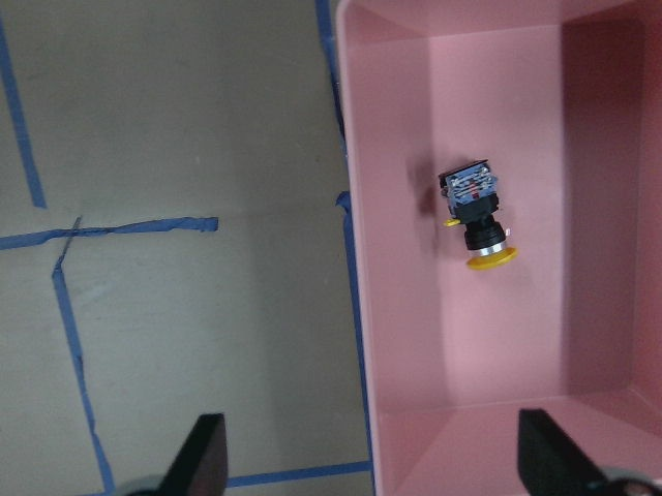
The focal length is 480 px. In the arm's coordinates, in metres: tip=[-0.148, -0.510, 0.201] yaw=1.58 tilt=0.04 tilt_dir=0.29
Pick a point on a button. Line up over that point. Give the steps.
Button: pixel (478, 216)
Going straight down, the gripper lands at: (346, 280)
Error right in the picture ~ 0.095 m
Error up in the picture ~ 0.051 m
Picture right, in the arm's axes = (cos(yaw), sin(yaw)) = (cos(1.58), sin(1.58)) = (-0.009, 1.000)
Picture up, in the arm's axes = (-sin(yaw), cos(yaw)) = (-1.000, -0.009)
Move = error right * picture right + error up * picture up = 0.095 * (-0.009, 1.000) + 0.051 * (-1.000, -0.009) = (-0.052, 0.095) m
Goal = tip + move = (-0.148, -0.510) + (-0.052, 0.095) = (-0.200, -0.415) m
Length of the move = sqrt((-0.052)**2 + 0.095**2) = 0.108 m
Already lined up (within 0.02 m)? 0.108 >= 0.02, so no
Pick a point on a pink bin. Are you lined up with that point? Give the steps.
Pink bin: pixel (398, 310)
Going straight down, the gripper lands at: (346, 280)
Error right in the picture ~ 0.042 m
Error up in the picture ~ -0.026 m
Picture right, in the arm's axes = (cos(yaw), sin(yaw)) = (cos(1.58), sin(1.58)) = (-0.009, 1.000)
Picture up, in the arm's axes = (-sin(yaw), cos(yaw)) = (-1.000, -0.009)
Move = error right * picture right + error up * picture up = 0.042 * (-0.009, 1.000) + (-0.026) * (-1.000, -0.009) = (0.026, 0.042) m
Goal = tip + move = (-0.148, -0.510) + (0.026, 0.042) = (-0.122, -0.468) m
Length of the move = sqrt(0.026**2 + 0.042**2) = 0.049 m
Lined up (within 0.02 m)? 0.049 >= 0.02, so no
